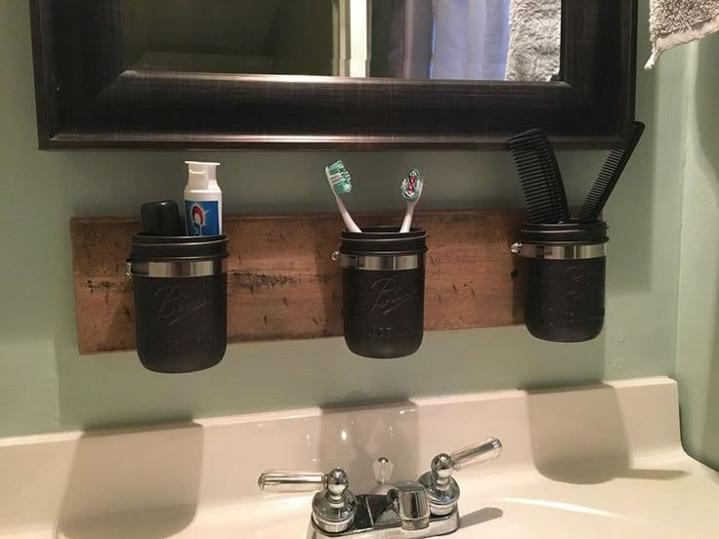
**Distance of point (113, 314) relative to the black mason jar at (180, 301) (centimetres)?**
10.0 cm.

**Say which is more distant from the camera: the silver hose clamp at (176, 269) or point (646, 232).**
Point (646, 232).

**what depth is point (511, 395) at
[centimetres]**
107.0 cm.

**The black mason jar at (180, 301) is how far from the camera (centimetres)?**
89.5 cm.

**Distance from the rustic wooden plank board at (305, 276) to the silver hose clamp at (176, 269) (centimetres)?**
15.4 cm.

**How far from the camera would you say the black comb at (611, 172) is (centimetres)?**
102.3 cm.

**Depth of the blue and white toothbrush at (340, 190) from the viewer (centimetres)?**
95.4 cm.

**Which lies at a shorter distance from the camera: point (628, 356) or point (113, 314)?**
Point (113, 314).

